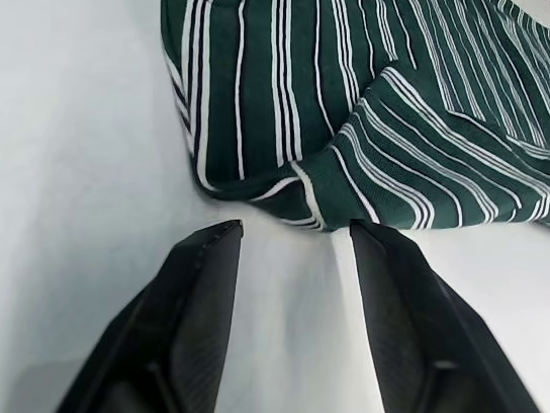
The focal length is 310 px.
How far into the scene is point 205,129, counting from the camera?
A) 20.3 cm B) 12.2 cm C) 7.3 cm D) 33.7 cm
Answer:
B) 12.2 cm
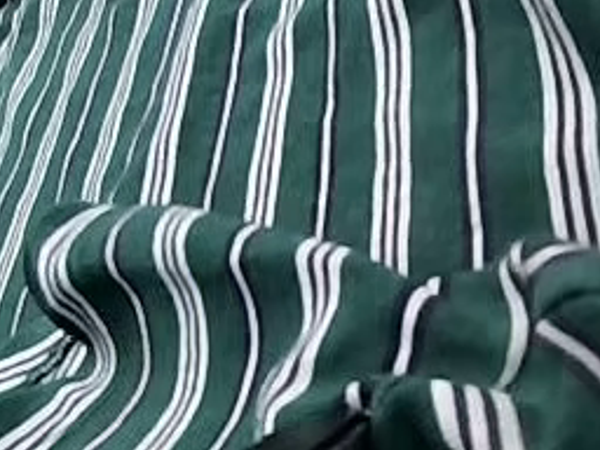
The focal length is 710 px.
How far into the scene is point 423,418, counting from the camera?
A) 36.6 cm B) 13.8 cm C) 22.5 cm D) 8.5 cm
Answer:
D) 8.5 cm
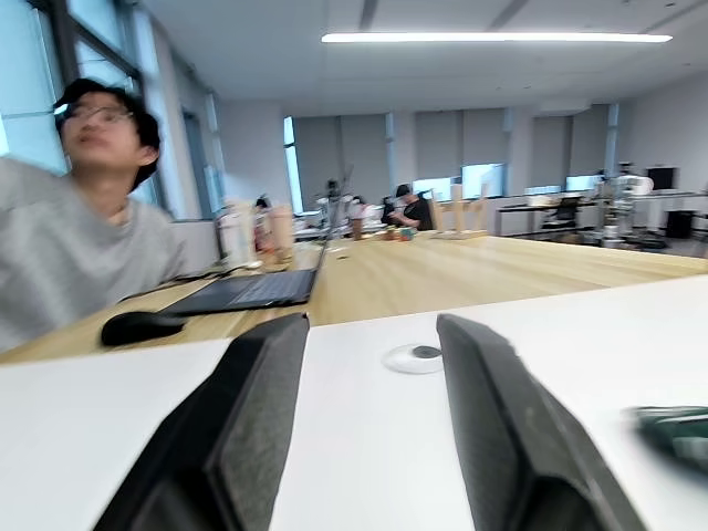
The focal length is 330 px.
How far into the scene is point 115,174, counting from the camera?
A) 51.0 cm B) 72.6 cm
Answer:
B) 72.6 cm
